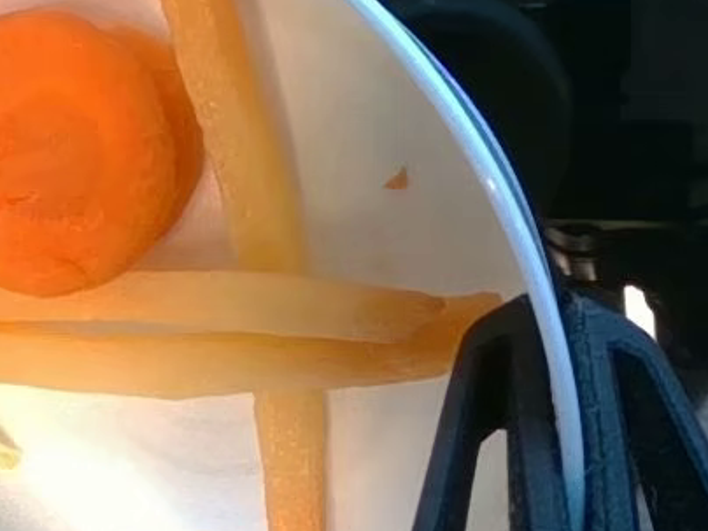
1. The point at <365, 361>: more than 200 mm from the lens or not? True or false?
False
2. Compared with the point at <148, 505>, is the point at <638, 233> closer to the camera? True or false?
False
3. I'd like to know the distance between the point at <365, 361> and the point at <638, 233>.
Roughly 163 mm
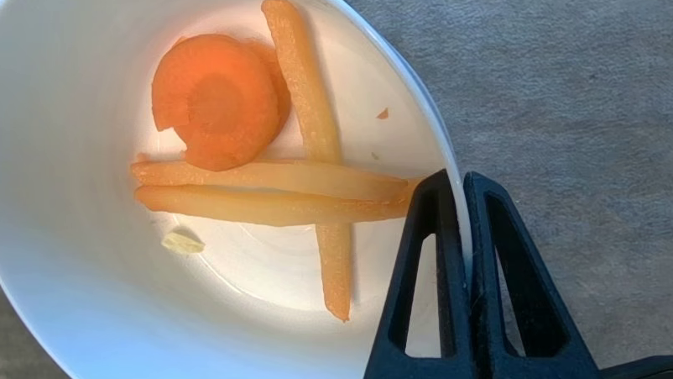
4. The point at <600, 153>: more than 500 mm from the lens or not? True or false?
True
5. I'd like to know the distance between the point at <97, 297> and the point at <600, 153>.
Roughly 692 mm
